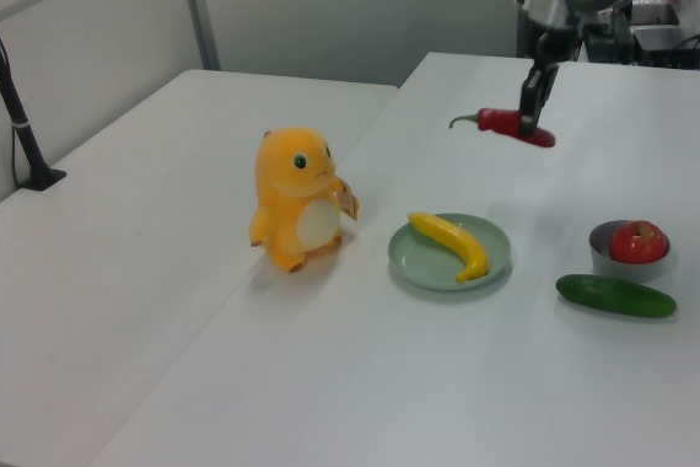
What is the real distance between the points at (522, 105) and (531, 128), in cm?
5.7
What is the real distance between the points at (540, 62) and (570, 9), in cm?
8.8
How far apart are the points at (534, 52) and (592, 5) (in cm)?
17.3
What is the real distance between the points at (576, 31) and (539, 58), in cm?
6.9
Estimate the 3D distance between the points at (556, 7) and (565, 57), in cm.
8.1
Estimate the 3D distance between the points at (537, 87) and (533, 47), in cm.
6.3
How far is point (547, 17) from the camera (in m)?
1.097
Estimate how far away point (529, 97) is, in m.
1.150
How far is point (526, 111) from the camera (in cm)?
117.6
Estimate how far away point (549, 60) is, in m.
1.133
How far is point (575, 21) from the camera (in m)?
1.087
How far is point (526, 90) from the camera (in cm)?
114.1
